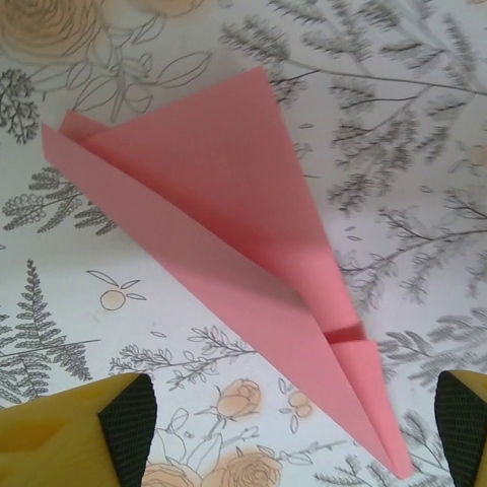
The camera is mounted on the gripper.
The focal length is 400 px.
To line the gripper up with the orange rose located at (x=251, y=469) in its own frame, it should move 18 millimetres left and 93 millimetres down.
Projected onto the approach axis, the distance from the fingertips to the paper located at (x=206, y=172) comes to 72 millimetres.
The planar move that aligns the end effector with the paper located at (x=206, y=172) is 32 millimetres left and 32 millimetres up.
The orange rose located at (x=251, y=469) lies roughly 103 millimetres from the fingertips.
